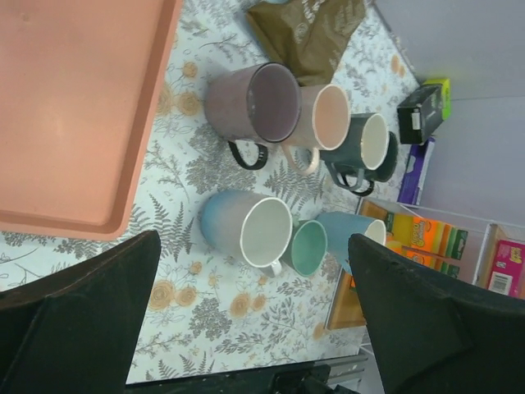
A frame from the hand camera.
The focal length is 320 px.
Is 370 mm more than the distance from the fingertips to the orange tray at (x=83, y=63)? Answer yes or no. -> Yes.
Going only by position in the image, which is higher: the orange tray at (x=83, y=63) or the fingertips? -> The orange tray at (x=83, y=63).
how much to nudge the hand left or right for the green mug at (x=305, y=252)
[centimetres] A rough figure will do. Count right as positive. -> 8
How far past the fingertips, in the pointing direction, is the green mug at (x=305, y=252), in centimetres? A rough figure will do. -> 20
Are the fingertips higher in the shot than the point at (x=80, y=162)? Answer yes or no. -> No.
